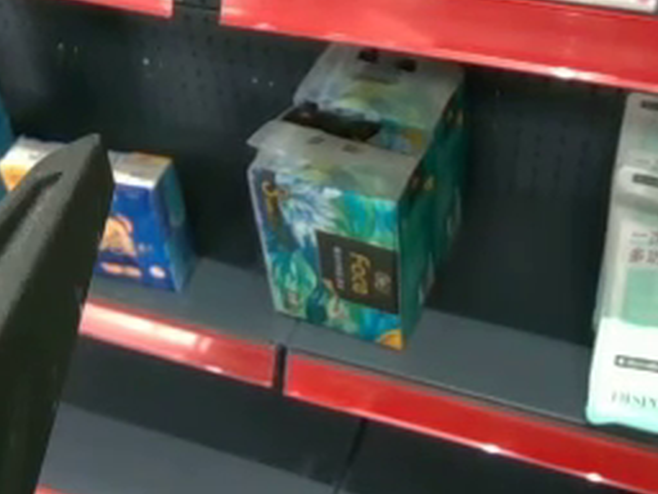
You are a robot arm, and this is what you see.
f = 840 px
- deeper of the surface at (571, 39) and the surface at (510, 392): The surface at (510, 392)
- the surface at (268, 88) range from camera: 92.3 cm
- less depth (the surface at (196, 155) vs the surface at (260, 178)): The surface at (260, 178)
